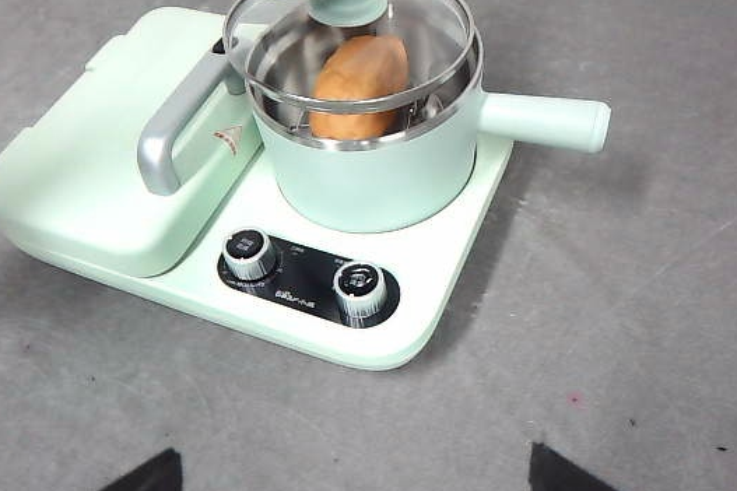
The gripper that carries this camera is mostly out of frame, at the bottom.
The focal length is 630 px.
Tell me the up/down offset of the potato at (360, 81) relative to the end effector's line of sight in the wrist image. 0.07m up in the wrist view.
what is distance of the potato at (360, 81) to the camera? I'd estimate 0.41m.
